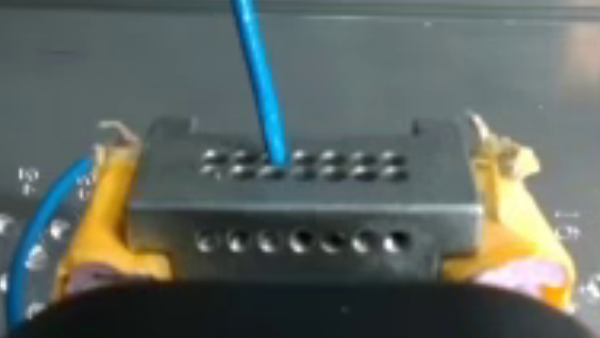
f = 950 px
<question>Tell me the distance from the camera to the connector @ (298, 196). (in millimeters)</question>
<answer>119</answer>
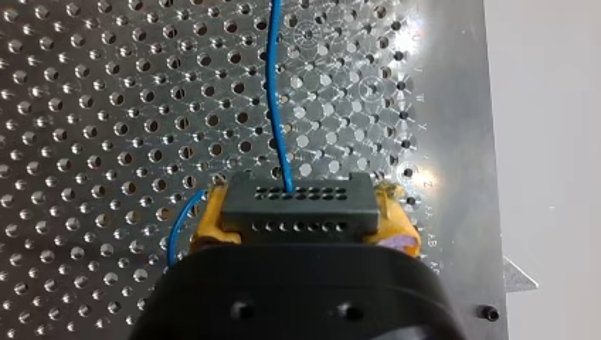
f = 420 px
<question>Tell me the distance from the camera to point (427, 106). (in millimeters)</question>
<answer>295</answer>
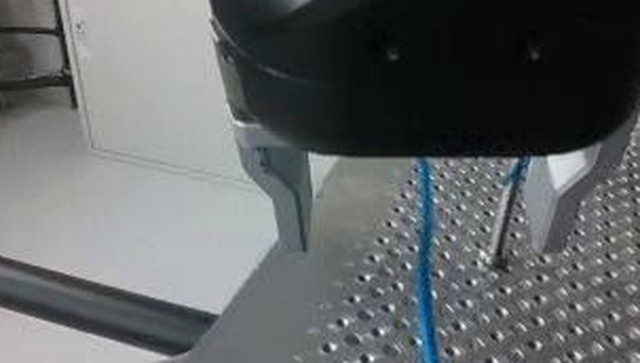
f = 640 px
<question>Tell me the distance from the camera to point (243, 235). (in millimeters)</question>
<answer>1583</answer>
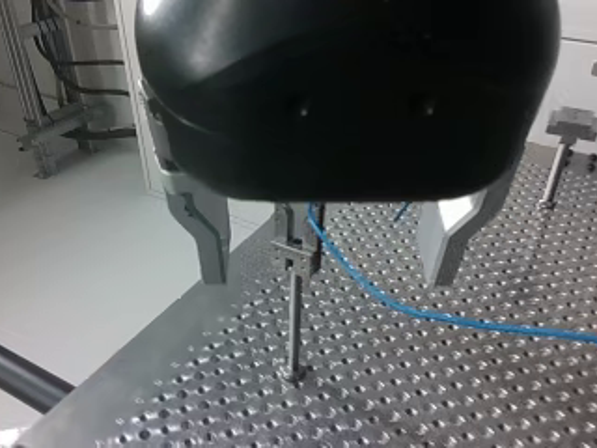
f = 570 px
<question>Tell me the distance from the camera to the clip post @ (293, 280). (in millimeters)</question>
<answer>381</answer>
